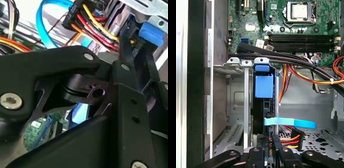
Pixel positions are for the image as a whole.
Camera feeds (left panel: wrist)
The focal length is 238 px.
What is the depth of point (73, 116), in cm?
19.9
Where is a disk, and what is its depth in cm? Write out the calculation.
Location: (152, 34)
Endpoints: (140, 27), (164, 40)
Size in the image = sqrt((164 - 140)^2 + (40 - 27)^2) = 27 px
Actual size: about 1.8 cm
Distance from the camera = focal length * actual size / size in the image = 238 * 1.8 / 27 = 15.9 cm
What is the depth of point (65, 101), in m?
0.112
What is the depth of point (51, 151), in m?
0.066
